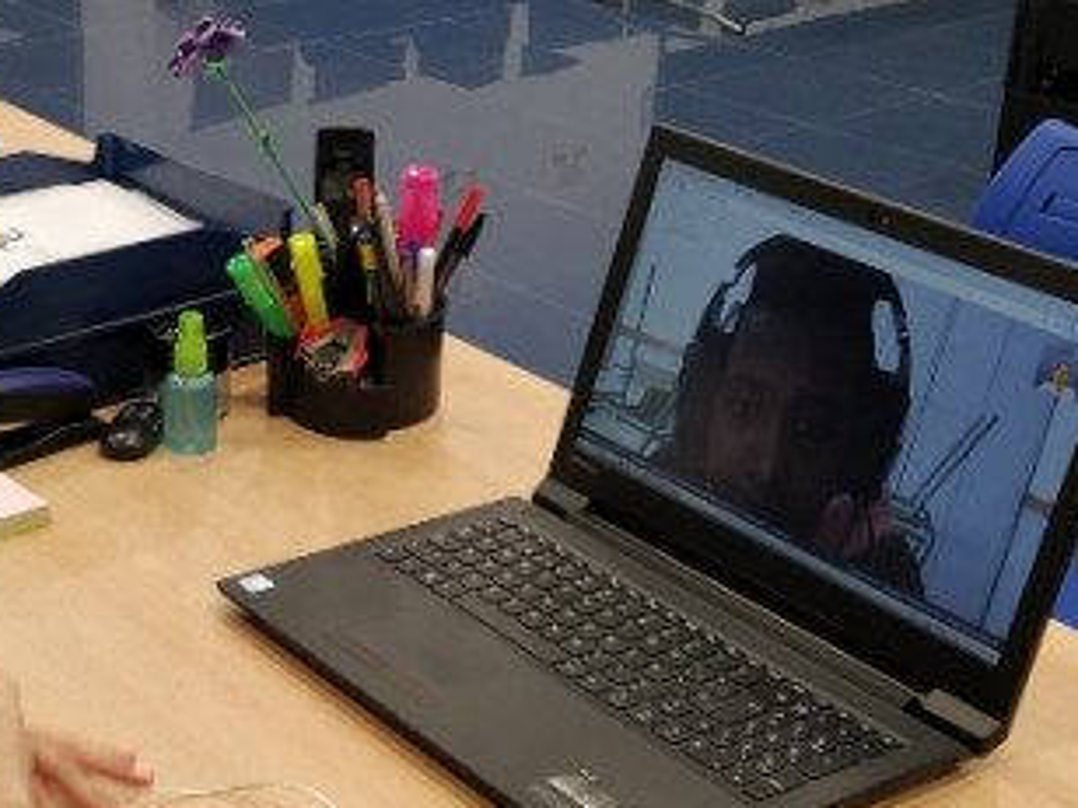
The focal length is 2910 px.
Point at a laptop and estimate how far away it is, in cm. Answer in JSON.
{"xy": [747, 526], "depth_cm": 133.8}
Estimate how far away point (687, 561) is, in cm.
137.4
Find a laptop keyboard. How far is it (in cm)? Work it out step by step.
Pixel: (642, 655)
Edges: (390, 543), (845, 767)
Size in the image = sqrt((845 - 390)^2 + (767 - 543)^2) = 507 px
Physical size ≈ 22.7 cm
Distance = focal length * physical size / size in the image = 2910 * 22.7 / 507 = 130.3 cm
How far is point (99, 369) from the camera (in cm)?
160.5
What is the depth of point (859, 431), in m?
1.284
